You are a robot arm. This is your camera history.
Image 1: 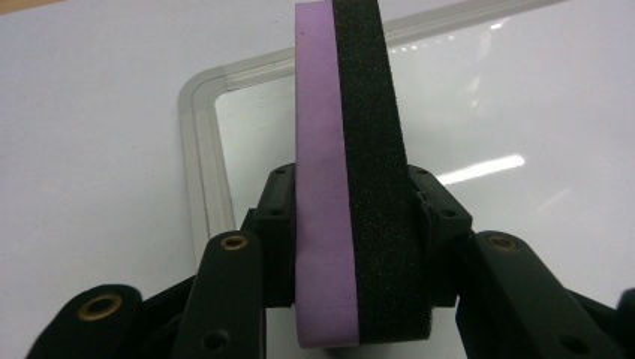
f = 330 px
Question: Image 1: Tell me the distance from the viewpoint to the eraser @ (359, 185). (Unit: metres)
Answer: 0.07 m.

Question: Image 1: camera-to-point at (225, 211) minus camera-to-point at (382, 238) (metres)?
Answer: 0.06 m.

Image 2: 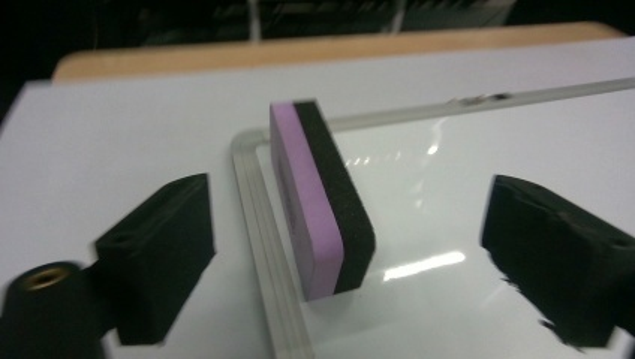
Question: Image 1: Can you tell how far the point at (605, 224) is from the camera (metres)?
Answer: 0.12 m.

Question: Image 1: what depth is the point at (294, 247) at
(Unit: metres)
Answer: 0.07 m.

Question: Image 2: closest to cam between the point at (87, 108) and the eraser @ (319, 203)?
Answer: The eraser @ (319, 203).

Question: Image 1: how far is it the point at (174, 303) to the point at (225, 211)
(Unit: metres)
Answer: 0.07 m.

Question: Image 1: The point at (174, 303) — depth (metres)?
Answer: 0.06 m.

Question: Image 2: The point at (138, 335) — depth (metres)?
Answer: 0.07 m.

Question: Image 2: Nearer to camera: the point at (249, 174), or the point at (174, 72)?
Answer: The point at (249, 174).

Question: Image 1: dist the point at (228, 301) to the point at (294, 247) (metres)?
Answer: 0.02 m.

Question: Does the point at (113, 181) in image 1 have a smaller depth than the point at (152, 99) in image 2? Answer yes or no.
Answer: Yes.

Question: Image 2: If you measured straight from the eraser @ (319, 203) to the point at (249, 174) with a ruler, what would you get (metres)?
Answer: 0.09 m.

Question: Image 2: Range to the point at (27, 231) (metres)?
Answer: 0.19 m.

